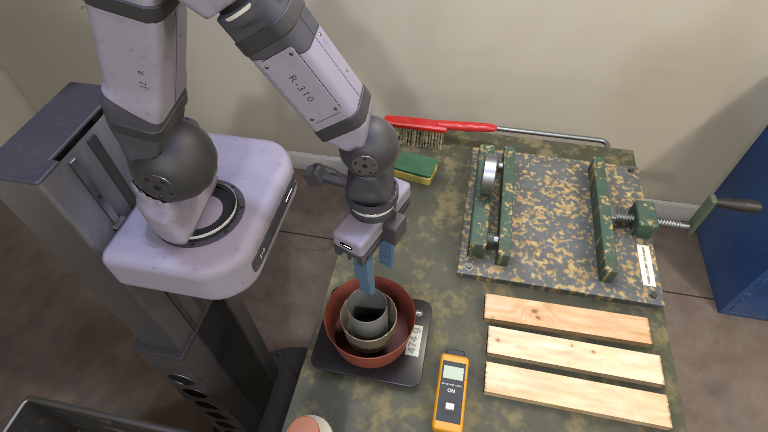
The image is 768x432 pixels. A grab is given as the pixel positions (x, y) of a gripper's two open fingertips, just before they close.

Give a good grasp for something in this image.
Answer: [[373, 352], [377, 376]]

